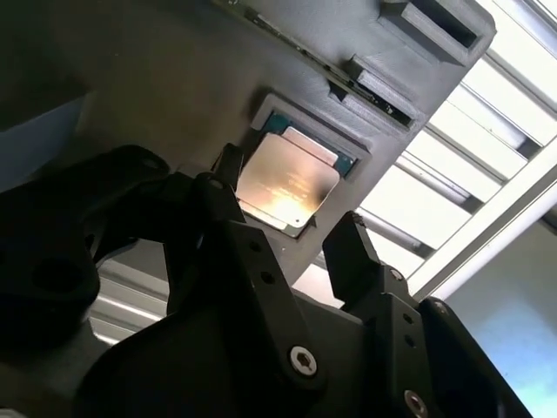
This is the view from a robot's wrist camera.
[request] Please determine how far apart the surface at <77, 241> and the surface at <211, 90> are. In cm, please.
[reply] 10.8 centimeters
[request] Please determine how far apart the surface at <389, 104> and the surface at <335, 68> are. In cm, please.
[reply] 2.8 centimeters
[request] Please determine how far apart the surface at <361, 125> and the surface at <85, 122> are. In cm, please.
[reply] 13.2 centimeters
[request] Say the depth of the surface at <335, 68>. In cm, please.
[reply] 14.6 centimeters
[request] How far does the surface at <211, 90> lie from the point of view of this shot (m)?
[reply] 0.157 meters
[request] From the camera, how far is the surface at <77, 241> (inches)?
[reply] 2.7 inches
